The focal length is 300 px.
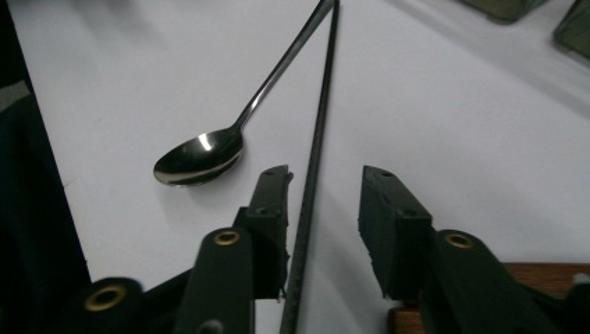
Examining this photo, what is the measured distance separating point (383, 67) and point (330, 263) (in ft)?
0.391

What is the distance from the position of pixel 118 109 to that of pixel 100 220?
78mm

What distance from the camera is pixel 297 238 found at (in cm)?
13.5

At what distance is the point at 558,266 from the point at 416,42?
13.9cm

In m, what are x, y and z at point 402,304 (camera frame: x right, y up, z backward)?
(0.041, -0.052, -0.115)

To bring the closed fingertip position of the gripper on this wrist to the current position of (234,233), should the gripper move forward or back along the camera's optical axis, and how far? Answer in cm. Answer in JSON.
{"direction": "back", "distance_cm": 4.1}

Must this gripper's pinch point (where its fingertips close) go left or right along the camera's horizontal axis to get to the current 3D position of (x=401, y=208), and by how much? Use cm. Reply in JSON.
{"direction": "right", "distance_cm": 1.7}

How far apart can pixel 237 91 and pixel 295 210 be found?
0.089 m

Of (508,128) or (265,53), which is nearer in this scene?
(508,128)

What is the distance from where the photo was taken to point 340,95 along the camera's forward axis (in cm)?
17.4

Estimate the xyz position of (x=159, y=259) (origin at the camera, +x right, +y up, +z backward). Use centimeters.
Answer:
(-6.3, -4.3, -14.1)

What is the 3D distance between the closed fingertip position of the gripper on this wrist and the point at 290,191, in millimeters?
38

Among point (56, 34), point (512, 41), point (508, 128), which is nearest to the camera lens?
point (508, 128)

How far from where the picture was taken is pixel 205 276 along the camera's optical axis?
58mm

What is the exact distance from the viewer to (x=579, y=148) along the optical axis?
0.138 metres

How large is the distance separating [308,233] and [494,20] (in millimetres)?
176

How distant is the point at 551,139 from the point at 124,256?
0.690 feet

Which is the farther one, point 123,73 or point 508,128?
point 123,73

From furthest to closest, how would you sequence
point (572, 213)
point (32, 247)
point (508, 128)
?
point (32, 247) > point (508, 128) > point (572, 213)

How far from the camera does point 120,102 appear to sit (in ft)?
0.653

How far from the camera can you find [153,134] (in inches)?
7.10

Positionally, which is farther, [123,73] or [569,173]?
[123,73]

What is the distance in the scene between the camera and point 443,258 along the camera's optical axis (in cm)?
6.0

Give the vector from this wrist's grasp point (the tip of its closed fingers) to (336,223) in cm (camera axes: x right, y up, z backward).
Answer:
(1.0, -1.9, -2.5)

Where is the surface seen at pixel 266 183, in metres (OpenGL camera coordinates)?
(-0.008, -0.005, -0.091)

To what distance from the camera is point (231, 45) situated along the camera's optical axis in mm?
211

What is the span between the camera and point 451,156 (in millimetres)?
145
